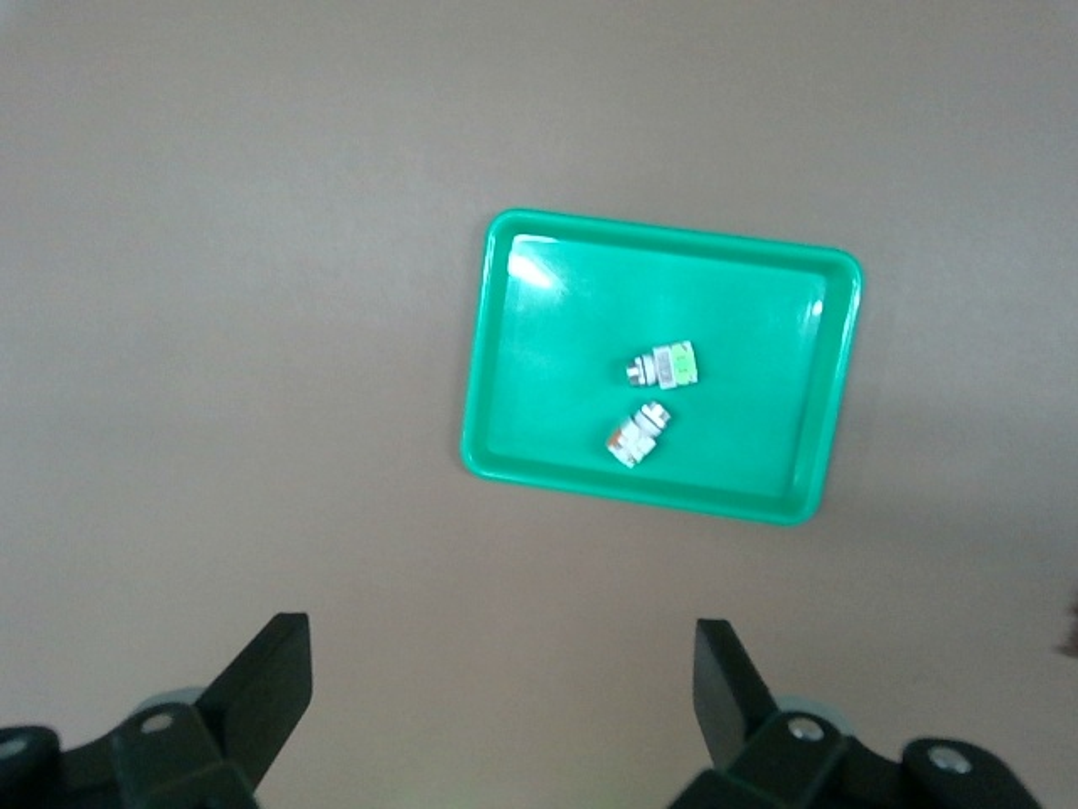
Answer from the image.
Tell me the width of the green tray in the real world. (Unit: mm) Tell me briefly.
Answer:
Maybe 337 mm.
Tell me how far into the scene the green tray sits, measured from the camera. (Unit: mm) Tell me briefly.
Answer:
Looks like 616 mm.
